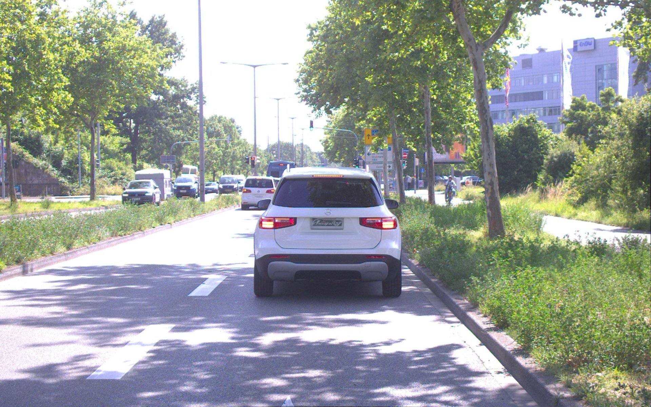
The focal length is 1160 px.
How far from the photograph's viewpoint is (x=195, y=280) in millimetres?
17049

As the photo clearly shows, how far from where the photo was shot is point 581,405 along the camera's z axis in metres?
7.10

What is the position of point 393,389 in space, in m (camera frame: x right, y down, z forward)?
(0.51, 1.37, 8.41)

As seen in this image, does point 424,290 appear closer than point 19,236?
Yes

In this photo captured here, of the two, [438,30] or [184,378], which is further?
[438,30]

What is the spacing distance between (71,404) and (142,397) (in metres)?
0.51

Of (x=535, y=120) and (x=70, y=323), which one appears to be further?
(x=535, y=120)

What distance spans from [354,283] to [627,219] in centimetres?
2522

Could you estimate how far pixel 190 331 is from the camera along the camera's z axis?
11.5 meters

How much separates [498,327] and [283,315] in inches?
114

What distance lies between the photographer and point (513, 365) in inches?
359

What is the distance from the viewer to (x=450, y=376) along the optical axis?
28.9 feet

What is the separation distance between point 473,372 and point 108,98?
60997mm

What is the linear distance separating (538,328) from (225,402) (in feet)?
8.76

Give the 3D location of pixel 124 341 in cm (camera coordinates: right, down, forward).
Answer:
(-183, 130, 1069)

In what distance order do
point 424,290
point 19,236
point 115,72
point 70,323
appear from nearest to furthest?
1. point 70,323
2. point 424,290
3. point 19,236
4. point 115,72

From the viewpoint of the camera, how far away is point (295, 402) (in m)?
7.79

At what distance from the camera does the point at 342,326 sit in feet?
38.8

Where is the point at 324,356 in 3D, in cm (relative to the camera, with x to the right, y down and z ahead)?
(1, 131, 974)

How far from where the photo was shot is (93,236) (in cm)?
2334

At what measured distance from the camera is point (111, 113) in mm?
72440

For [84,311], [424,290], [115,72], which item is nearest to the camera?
[84,311]

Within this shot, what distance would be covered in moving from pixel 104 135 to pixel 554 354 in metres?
65.9
